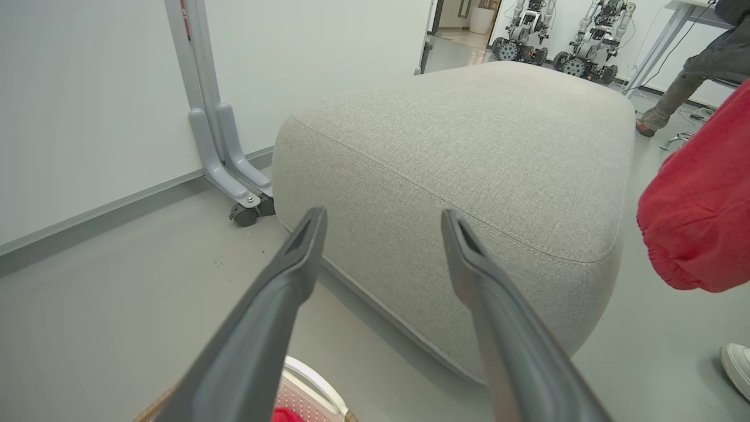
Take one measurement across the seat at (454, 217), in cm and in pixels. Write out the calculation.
True size ~ 53.0 cm
Opposite edges: (274, 198), (620, 236)
Size in the image = sqrt((620 - 274)**2 + (236 - 198)**2) = 348 px
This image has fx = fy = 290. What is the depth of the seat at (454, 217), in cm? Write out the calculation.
Distance = focal length * true size / size in the image = 290 * 53.0 / 348 = 44.2 cm
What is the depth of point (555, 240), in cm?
30.3
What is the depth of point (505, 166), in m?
0.373
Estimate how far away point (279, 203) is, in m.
0.553
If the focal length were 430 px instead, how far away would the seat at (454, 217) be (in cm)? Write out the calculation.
Distance = focal length * true size / size in the image = 430 * 53.0 / 348 = 65.5 cm
